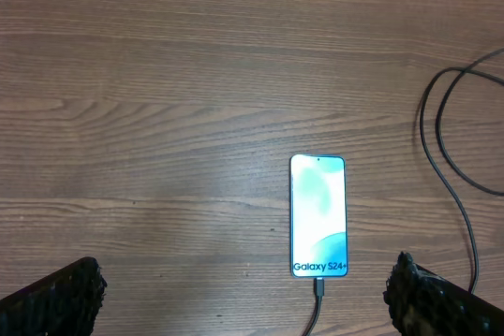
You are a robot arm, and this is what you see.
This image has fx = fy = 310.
What lateral correction lines the TCP up with the phone at x=318, y=177, in millimeters? Roughly is fine.
=> Estimate: 90 millimeters right.
In the approach direction, what's the distance between the fingertips and the phone at x=318, y=177, in millimeters? Roughly is fine.
=> Estimated 291 millimeters.
